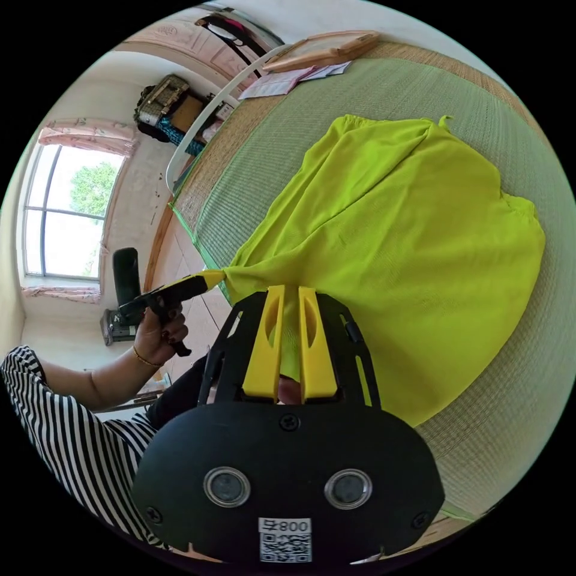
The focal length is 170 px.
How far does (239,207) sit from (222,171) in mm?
201

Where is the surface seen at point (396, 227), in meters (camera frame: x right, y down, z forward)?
(0.102, -0.062, 0.137)

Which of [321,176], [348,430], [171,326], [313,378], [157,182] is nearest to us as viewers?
[348,430]

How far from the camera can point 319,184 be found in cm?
19.7

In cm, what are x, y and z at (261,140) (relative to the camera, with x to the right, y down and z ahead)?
(-7.3, -37.5, 31.5)

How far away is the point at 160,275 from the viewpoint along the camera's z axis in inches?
94.38

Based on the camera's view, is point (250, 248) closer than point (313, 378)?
No

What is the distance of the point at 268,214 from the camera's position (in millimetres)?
263

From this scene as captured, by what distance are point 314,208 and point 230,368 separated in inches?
7.89

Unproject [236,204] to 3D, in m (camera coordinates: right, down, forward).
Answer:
(-0.121, -0.193, 0.332)

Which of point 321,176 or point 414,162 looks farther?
point 321,176

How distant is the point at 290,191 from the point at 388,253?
7.25 inches

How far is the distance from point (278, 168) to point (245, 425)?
0.368 meters

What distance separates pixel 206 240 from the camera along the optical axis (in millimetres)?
377

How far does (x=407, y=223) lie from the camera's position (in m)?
0.132

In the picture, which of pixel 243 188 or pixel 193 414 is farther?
pixel 243 188

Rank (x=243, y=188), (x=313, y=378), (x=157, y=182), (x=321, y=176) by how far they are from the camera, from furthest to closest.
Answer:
(x=157, y=182) → (x=243, y=188) → (x=321, y=176) → (x=313, y=378)

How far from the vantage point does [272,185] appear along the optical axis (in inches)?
11.13

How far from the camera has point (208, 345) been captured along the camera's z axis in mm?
1380

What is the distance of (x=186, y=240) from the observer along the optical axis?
186.5cm

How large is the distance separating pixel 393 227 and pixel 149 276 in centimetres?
385.9

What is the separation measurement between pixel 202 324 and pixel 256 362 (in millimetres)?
1638

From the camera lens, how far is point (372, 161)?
0.148 m
